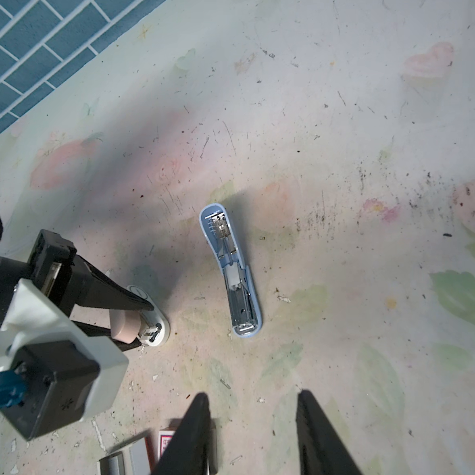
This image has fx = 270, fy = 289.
The blue stapler at (234, 281) lies ahead of the gripper tips, along the gripper axis, by 143 mm.
To line the gripper up with the blue stapler at (234, 281), it needs to move 10 mm to the left.
